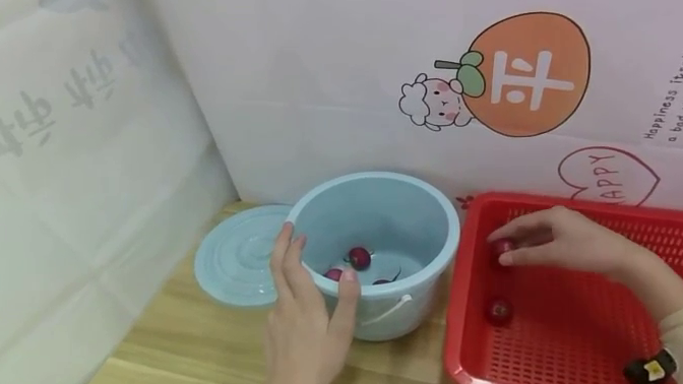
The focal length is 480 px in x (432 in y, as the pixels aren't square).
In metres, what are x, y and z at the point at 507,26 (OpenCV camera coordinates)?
(0.158, -0.175, 0.439)

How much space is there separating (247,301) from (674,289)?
48.5 cm

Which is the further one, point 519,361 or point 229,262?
point 229,262

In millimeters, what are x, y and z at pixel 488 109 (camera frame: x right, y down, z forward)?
(162, -101, 514)

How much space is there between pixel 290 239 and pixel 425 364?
23.4 centimetres

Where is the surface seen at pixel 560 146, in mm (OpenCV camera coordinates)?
(249, -57, 525)

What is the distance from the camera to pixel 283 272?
493mm

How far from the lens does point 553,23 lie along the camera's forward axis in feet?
1.380

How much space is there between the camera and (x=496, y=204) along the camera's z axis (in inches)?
23.70

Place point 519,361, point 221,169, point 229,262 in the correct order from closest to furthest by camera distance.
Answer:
1. point 519,361
2. point 229,262
3. point 221,169

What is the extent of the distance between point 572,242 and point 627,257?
0.051m

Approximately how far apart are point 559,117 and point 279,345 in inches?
15.05

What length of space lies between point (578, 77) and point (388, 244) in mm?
349

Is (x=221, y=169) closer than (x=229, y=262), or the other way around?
(x=229, y=262)

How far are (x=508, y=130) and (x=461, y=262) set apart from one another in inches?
6.83

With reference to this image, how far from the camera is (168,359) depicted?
0.617 m

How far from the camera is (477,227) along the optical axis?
56.3cm

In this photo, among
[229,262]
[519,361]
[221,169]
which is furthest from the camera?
[221,169]

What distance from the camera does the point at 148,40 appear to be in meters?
0.593

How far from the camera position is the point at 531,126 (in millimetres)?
516

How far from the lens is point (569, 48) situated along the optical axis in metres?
0.433

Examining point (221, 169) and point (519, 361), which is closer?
point (519, 361)

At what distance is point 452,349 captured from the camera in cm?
47.0
